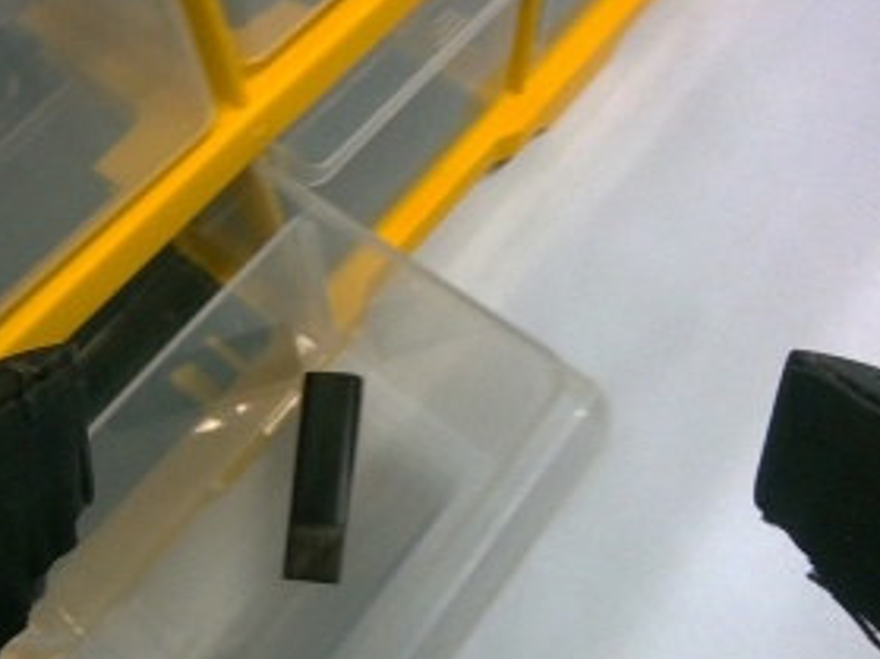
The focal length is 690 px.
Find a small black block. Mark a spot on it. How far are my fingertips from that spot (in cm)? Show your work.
Where the fingertips would meet: at (418, 392), depth: about 11.4 cm
Small black block: at (320, 477), depth: about 19.4 cm
Forward = object depth - fingertip depth = 19.4 - 11.4 = 8.0 cm
Right of the fingertips: about -2.1 cm
Down from the fingertips: about 2.9 cm
Total distance = sqrt(forward^2 + right^2 + down^2) = sqrt(8.0^2 + (-2.1)^2 + 2.9^2) = 8.8 cm
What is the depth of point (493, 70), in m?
0.236
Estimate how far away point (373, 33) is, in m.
0.156
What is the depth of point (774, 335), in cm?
23.6
